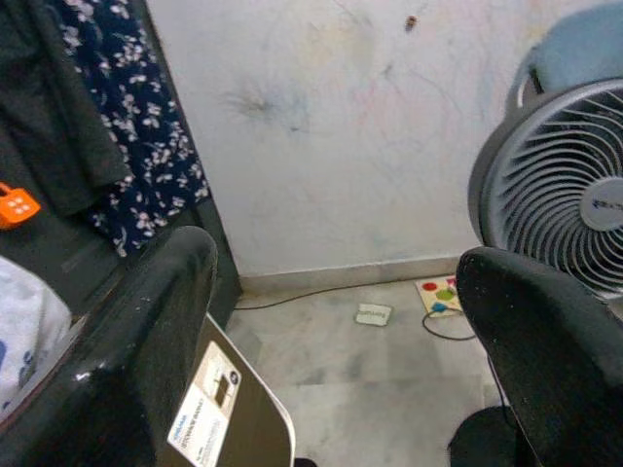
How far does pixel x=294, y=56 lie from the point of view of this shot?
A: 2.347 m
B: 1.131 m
B: 1.131 m

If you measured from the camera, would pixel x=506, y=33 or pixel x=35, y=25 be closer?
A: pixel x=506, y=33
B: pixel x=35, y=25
B: pixel x=35, y=25

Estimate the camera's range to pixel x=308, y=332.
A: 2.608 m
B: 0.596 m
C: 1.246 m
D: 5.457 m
C: 1.246 m

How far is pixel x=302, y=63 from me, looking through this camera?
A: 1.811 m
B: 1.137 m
B: 1.137 m

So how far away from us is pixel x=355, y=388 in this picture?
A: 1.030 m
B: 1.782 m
A: 1.030 m

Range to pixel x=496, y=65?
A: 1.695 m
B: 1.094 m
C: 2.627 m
B: 1.094 m

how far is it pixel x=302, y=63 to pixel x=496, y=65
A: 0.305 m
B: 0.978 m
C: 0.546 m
C: 0.546 m

